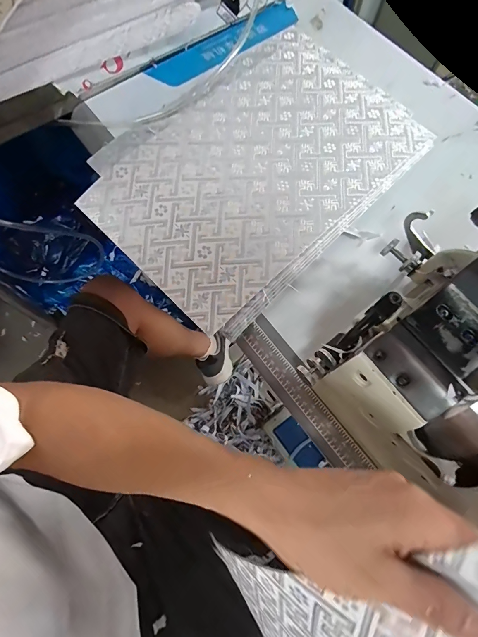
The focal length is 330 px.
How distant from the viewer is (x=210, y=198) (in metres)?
0.427

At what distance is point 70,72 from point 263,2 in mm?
344

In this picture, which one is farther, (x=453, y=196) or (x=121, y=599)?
(x=453, y=196)

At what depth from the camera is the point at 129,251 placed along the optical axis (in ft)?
1.365

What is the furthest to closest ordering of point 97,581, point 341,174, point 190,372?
point 190,372, point 341,174, point 97,581

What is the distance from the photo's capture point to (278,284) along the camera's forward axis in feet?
1.302

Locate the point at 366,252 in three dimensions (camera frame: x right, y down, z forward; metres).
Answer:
(0.168, -0.087, 0.429)

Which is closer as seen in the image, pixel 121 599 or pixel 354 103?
pixel 121 599

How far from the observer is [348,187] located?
1.398 ft

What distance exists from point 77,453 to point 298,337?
0.844 feet

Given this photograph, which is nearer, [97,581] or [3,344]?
[97,581]

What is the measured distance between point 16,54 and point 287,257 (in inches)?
16.56

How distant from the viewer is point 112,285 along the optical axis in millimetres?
639

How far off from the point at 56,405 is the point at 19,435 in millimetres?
31

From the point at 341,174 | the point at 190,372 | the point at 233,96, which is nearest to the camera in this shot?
the point at 341,174

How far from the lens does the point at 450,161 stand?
1.516 feet

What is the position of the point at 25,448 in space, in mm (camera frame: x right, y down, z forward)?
(-159, 97, 243)

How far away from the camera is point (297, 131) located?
0.458 m

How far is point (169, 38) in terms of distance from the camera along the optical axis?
49.8 centimetres

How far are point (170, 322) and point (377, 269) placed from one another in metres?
0.504

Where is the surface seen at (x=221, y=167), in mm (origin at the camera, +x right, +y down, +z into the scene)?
(-24, -203, 440)

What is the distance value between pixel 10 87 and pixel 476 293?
0.586m

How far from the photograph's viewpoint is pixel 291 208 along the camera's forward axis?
417 millimetres
